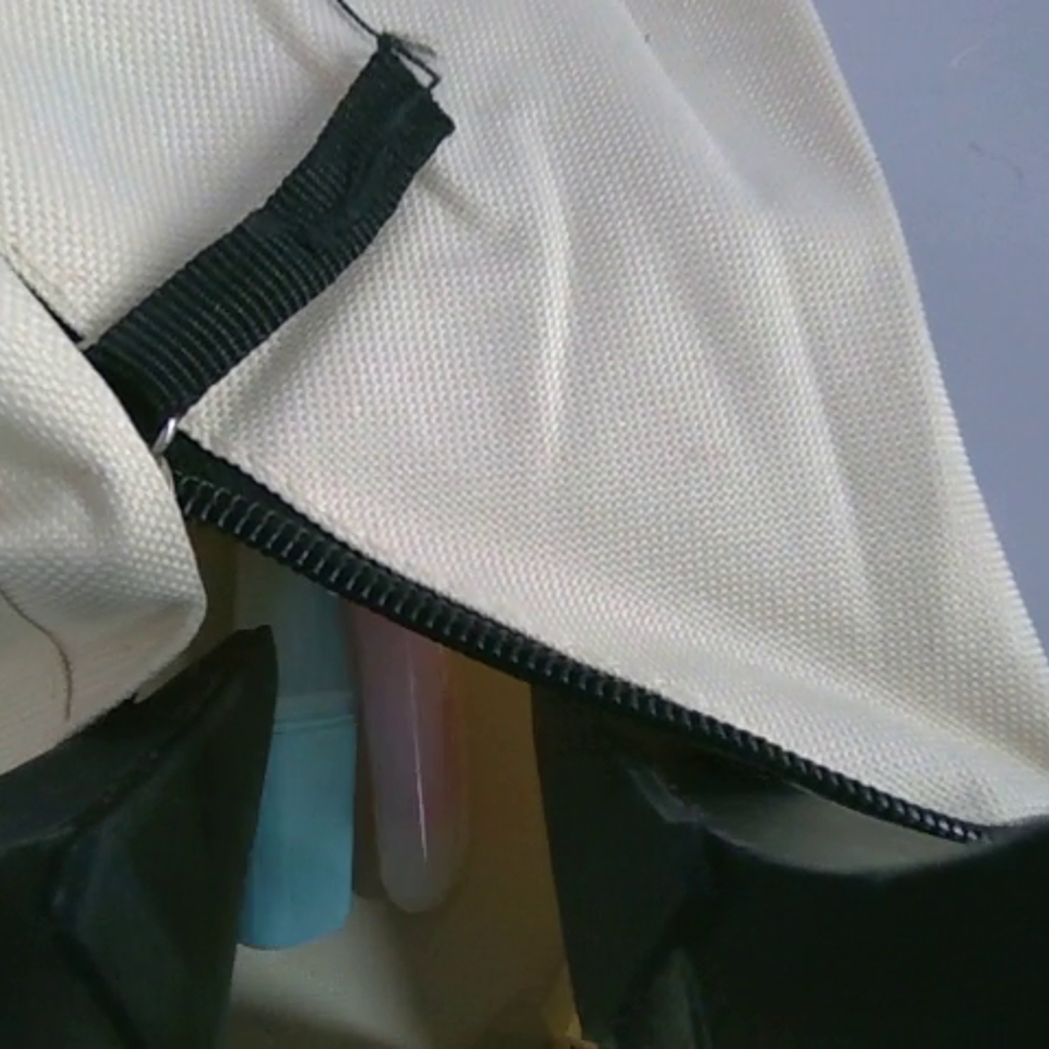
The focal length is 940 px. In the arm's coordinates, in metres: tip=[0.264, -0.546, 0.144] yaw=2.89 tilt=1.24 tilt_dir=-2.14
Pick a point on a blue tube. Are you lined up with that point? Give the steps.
Blue tube: pixel (300, 765)
Where the gripper would land, going straight down: (386, 652)
Error right in the picture ≈ -0.011 m
Error up in the picture ≈ -0.018 m
Picture right, in the arm's axes = (cos(yaw), sin(yaw)) = (cos(2.89), sin(2.89)) = (-0.969, 0.249)
Picture up, in the arm's axes = (-sin(yaw), cos(yaw)) = (-0.249, -0.969)
Move = error right × picture right + error up × picture up = -0.011 × (-0.969, 0.249) + (-0.018) × (-0.249, -0.969) = (0.015, 0.015) m
New position = tip + move = (0.264, -0.546) + (0.015, 0.015) = (0.279, -0.531) m
Length of the move = √(0.015² + 0.015²) = 0.021 m
Lined up (within 0.02 m)? 0.021 ≥ 0.02, so no
